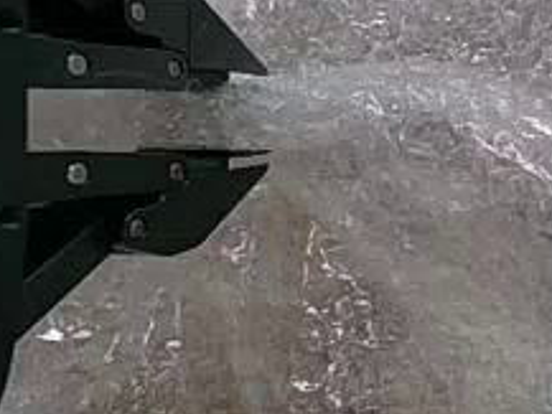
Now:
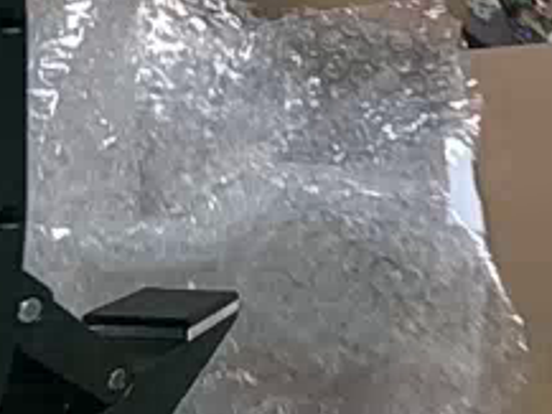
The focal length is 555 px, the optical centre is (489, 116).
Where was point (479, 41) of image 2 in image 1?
hidden
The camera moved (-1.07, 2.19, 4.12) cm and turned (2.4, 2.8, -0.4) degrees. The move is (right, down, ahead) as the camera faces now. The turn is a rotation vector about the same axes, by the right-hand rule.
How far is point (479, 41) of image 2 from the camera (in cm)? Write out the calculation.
In image 1: hidden, so can't triangulate
Depth by eye ≈ 132.7 cm
